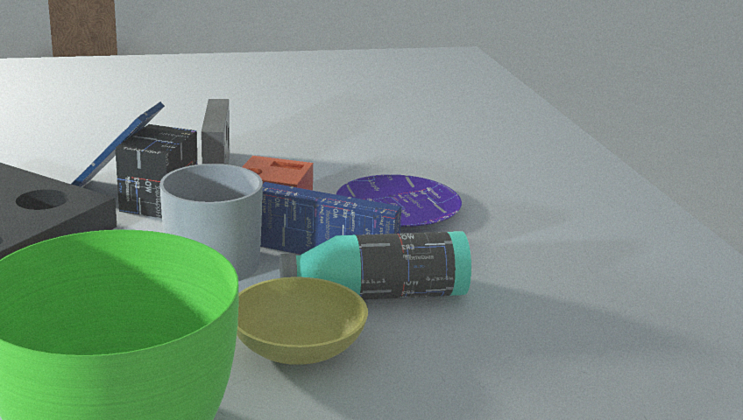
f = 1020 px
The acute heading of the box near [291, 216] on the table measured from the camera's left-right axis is 19 degrees.
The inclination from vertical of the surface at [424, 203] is 90 degrees.
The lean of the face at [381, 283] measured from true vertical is 3 degrees.
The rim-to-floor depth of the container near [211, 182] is 8.3 cm.
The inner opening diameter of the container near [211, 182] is 8.9 cm.
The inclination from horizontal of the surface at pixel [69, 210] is 0 degrees.
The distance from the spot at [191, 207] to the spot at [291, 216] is 12.0 cm.
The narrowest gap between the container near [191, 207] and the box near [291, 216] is 0.9 cm.
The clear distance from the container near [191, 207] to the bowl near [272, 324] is 6.7 cm.
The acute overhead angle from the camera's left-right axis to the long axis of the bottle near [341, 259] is 10 degrees.
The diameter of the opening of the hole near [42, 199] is 5.1 cm.
